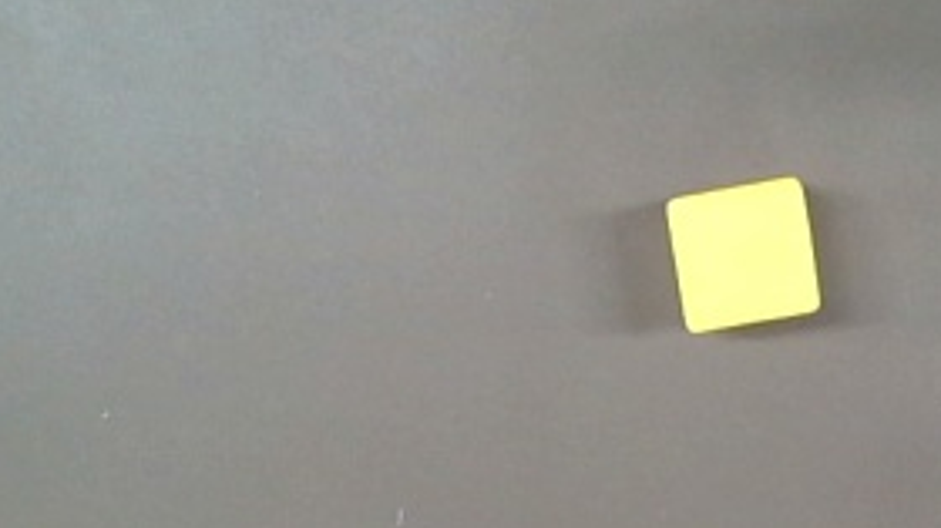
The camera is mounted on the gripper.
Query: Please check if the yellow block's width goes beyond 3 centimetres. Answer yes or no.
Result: Yes.
